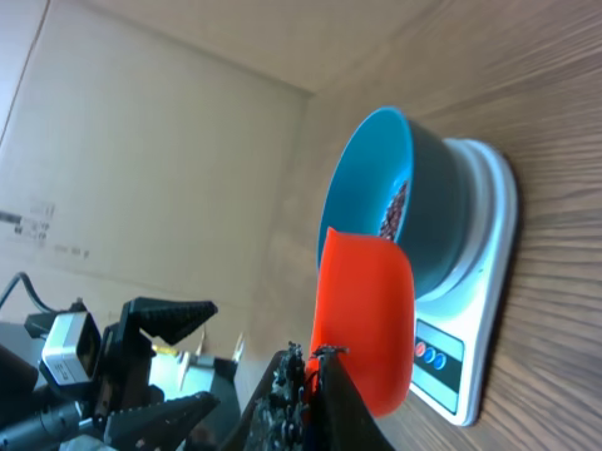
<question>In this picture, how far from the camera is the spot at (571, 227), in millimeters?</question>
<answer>Depth: 253 mm.</answer>
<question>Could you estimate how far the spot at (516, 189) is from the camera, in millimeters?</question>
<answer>It's roughly 306 mm from the lens.</answer>
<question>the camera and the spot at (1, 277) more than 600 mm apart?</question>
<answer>yes</answer>
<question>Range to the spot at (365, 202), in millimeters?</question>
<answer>Somewhere near 407 mm.</answer>
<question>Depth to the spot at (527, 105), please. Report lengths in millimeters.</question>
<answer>Roughly 316 mm.</answer>
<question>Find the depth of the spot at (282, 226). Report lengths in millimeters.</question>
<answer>Roughly 1003 mm.</answer>
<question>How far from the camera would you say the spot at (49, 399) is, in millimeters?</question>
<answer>Around 358 mm.</answer>
